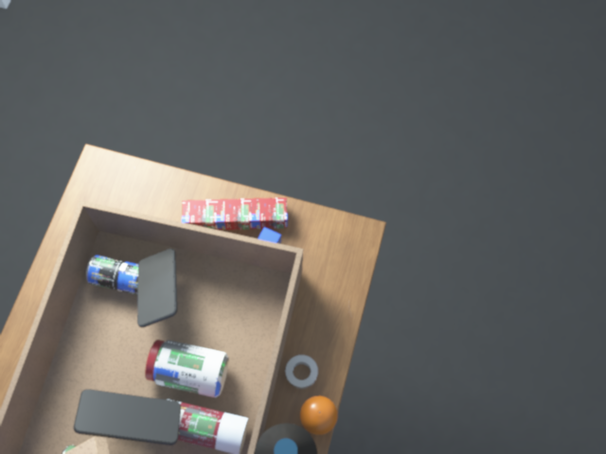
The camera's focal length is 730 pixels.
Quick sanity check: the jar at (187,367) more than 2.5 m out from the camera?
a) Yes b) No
b
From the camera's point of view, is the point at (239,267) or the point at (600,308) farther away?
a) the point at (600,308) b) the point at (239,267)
a
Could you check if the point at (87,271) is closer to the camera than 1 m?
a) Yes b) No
b
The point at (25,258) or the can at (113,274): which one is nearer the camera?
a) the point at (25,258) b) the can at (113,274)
b
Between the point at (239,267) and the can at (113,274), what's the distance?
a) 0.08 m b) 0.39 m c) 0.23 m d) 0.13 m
c
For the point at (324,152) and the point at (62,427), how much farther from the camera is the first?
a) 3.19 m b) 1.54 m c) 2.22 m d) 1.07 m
d
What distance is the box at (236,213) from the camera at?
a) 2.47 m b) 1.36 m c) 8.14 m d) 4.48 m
b
